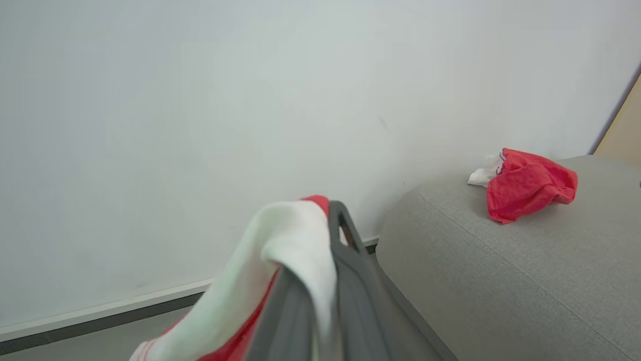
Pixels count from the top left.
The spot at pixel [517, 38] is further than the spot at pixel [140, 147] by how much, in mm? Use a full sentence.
Taking the spot at pixel [140, 147] as the reference, the spot at pixel [517, 38] is farther away by 291 millimeters.
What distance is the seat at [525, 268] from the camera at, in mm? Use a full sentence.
From the viewpoint of this photo, the seat at [525, 268] is 452 millimeters away.
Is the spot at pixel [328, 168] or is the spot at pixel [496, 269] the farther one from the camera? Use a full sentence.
Ranking the spot at pixel [328, 168] and the spot at pixel [496, 269] by depth, the farther comes out as the spot at pixel [328, 168].
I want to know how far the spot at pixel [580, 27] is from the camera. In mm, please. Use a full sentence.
The camera sees the spot at pixel [580, 27] at a depth of 861 millimeters.
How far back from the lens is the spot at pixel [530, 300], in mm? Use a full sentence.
The spot at pixel [530, 300] sits 425 millimeters from the camera.
